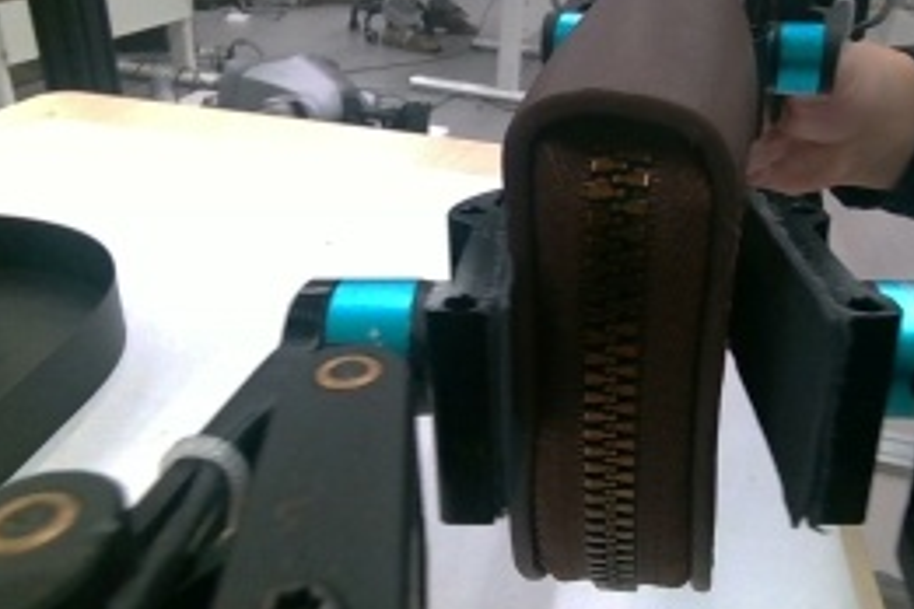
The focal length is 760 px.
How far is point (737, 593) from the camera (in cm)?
23.9
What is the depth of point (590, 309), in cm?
8.7
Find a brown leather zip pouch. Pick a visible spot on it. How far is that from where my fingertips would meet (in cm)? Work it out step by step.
Where the fingertips would meet: at (628, 295), depth ~ 11.4 cm
Brown leather zip pouch: at (632, 127), depth ~ 8.0 cm
Forward = object depth - fingertip depth = 8.0 - 11.4 = -3.4 cm
Right of the fingertips ~ -0.2 cm
Down from the fingertips ~ -2.0 cm
Total distance = sqrt(forward**2 + right**2 + down**2) = sqrt((-3.4)**2 + (-0.2)**2 + (-2.0)**2) = 3.9 cm
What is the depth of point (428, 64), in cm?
302.3
